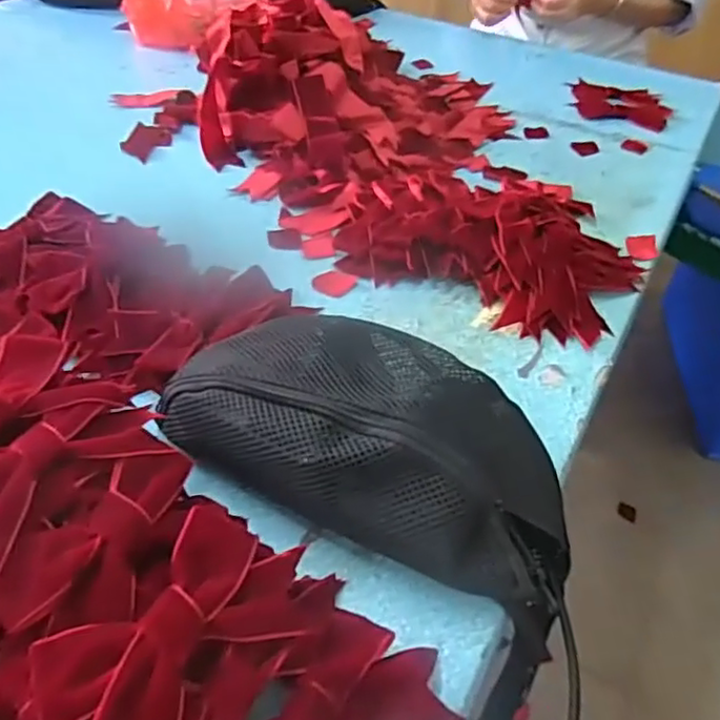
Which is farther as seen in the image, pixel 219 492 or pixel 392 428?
pixel 219 492

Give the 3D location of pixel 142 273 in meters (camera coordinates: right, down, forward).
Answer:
(-0.191, -0.077, 0.576)

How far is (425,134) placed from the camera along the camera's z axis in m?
0.835

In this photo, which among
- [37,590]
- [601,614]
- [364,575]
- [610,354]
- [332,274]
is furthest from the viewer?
[601,614]

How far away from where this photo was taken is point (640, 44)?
4.164ft

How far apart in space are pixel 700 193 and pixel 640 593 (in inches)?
30.65

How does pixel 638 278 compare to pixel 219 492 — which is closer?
pixel 219 492

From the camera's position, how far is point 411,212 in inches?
24.84

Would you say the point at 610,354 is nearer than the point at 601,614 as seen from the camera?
Yes

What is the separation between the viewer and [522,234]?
0.596 meters

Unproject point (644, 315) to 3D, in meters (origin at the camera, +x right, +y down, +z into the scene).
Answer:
(0.646, -0.101, 1.475)

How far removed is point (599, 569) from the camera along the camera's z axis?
1.328 metres

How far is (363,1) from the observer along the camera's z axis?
125.7cm

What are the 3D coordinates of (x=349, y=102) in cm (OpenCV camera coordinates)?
(-1.3, -32.1, 79.5)

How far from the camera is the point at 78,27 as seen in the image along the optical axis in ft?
3.582

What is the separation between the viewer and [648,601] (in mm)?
1321

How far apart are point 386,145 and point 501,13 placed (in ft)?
1.777

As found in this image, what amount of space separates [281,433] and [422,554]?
11.0cm

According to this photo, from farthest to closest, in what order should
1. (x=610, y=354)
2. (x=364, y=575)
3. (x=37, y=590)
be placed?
(x=610, y=354) → (x=364, y=575) → (x=37, y=590)

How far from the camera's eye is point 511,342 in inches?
22.47

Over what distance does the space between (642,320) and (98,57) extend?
3.958 feet

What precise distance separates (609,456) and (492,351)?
94.9cm

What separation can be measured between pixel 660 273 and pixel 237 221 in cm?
125.4
